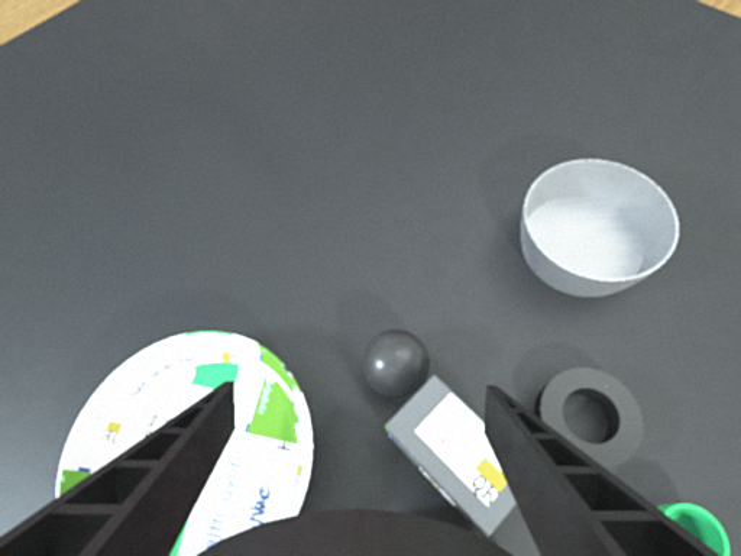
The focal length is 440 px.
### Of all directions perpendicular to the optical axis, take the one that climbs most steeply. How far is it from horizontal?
27 degrees.

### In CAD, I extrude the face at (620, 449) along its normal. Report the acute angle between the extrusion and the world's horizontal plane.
90 degrees.

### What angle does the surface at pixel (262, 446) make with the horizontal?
0 degrees.

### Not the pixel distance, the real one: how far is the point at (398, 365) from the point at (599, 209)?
20 cm.

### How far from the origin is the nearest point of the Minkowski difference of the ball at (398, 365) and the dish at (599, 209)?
10 cm.

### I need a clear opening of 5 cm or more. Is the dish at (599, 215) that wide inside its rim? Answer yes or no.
Yes.

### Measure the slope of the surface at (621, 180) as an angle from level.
84 degrees.

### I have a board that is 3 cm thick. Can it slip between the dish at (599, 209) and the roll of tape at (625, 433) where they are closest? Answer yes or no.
Yes.

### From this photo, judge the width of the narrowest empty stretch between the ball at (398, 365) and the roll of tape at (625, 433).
7 cm.

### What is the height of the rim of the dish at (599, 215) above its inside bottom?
4 cm.

